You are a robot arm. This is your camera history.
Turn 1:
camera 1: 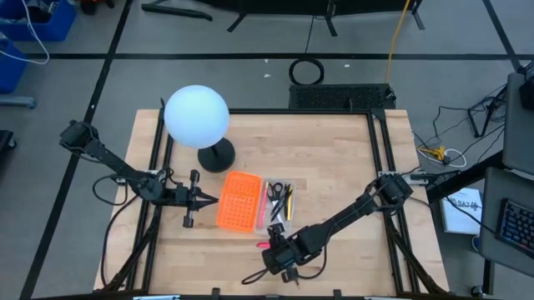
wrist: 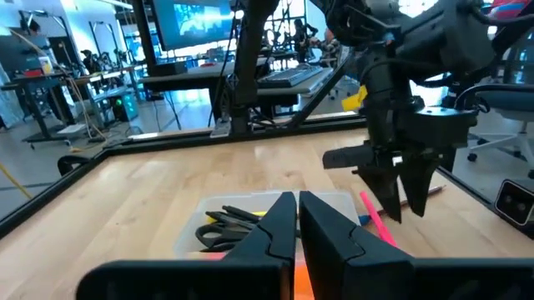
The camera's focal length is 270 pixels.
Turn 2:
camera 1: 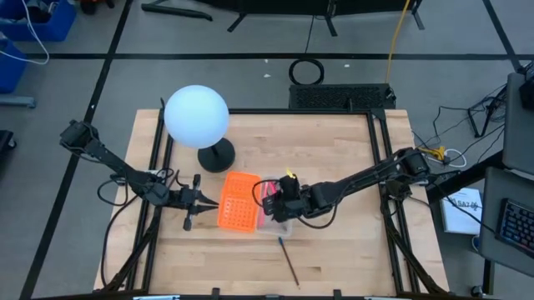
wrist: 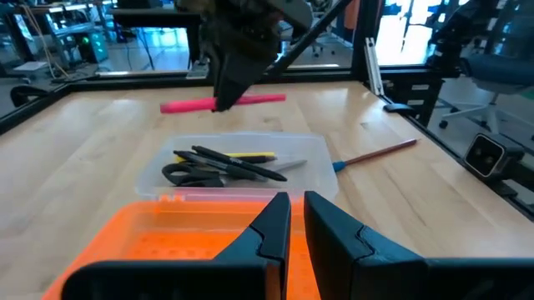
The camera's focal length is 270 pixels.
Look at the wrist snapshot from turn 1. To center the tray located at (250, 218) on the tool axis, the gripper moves 0.037 m to the left and 0.163 m down.
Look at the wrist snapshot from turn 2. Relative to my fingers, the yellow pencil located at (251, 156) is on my left.
